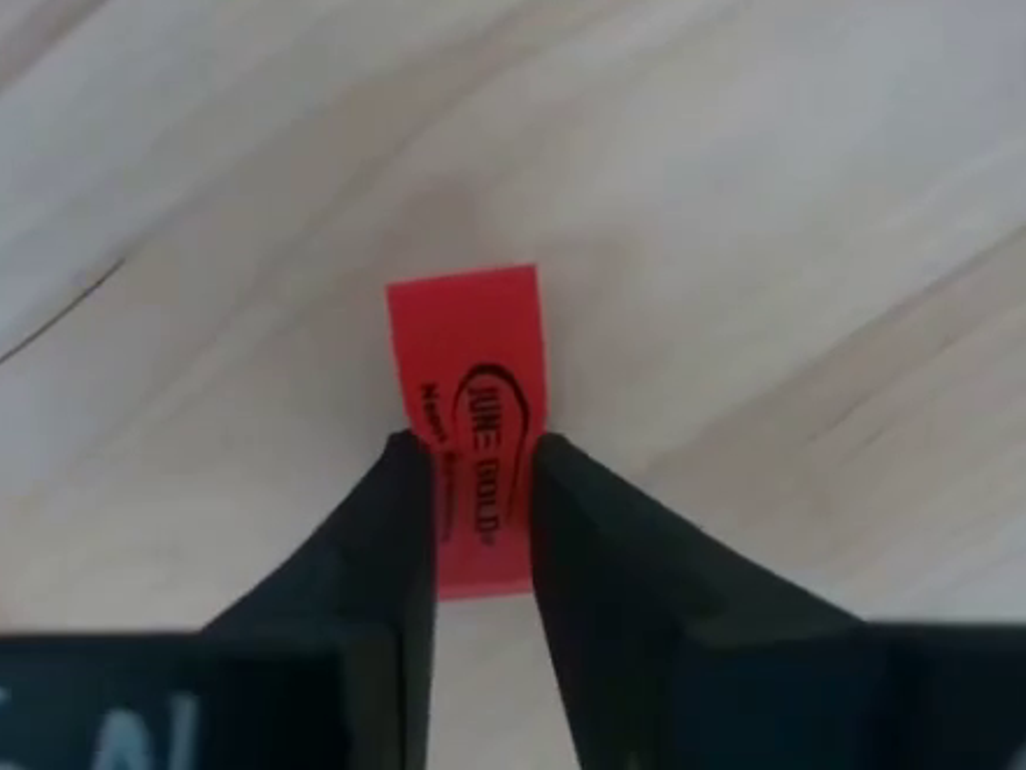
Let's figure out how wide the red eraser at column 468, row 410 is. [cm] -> 1.7 centimetres, roughly.
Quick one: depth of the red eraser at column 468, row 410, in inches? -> Roughly 3.8 inches from the viewpoint.
